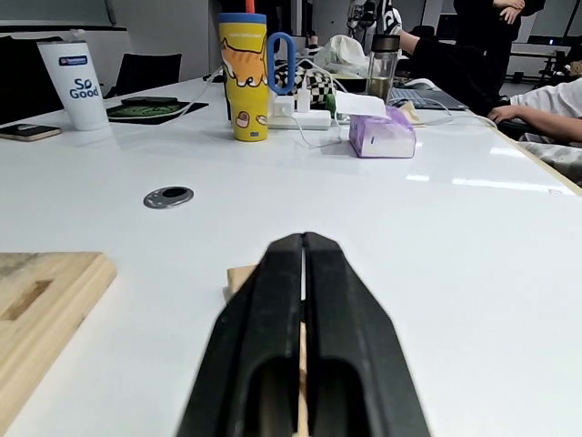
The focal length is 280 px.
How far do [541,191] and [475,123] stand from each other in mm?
408

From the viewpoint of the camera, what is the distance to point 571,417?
0.144 meters

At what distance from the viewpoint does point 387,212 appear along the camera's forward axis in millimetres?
324

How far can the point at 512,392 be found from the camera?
0.512 ft

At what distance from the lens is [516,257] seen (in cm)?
25.8

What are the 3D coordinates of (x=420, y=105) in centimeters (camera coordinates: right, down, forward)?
(37.9, -38.5, 84.7)

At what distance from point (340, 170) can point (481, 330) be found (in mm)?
299

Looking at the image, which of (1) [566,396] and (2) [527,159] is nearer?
(1) [566,396]

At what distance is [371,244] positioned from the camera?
272 millimetres

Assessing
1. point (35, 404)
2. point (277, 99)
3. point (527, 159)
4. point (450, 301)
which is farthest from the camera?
point (277, 99)

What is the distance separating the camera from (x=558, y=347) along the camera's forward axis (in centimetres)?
18.0

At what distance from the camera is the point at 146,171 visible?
418 millimetres

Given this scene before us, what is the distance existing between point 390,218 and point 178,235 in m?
0.229

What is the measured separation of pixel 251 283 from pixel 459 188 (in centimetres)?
39.6

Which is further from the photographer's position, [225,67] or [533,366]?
[225,67]

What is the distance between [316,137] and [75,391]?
21.89 inches

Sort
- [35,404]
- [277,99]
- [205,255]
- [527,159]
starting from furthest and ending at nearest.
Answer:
[277,99] → [527,159] → [205,255] → [35,404]

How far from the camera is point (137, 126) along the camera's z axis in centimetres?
64.6

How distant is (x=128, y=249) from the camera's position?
0.849ft

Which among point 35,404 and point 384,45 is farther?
point 384,45

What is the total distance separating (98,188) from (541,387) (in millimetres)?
475

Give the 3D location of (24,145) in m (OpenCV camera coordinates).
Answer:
(-0.510, -0.161, 0.514)

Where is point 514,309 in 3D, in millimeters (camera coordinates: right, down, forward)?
(163, 58, 207)
